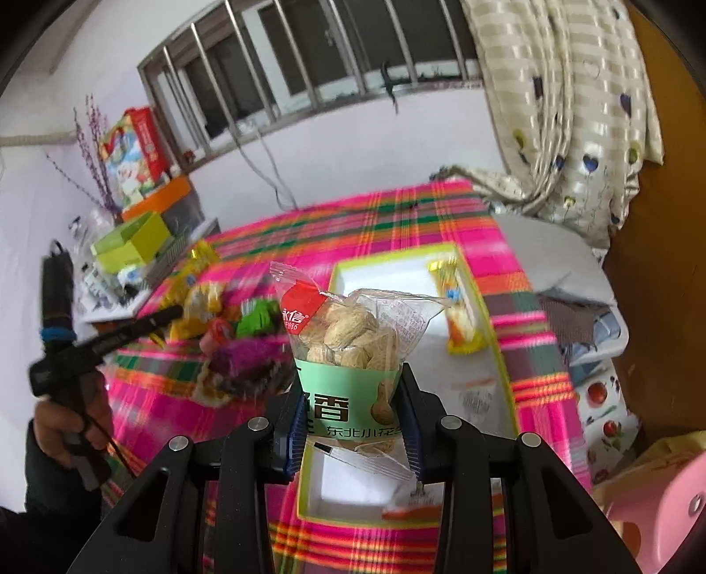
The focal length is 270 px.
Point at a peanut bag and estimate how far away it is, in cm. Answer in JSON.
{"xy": [351, 343], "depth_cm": 10.1}
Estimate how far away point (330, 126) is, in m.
0.649
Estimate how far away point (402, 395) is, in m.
0.094
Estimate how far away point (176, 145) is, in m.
0.736
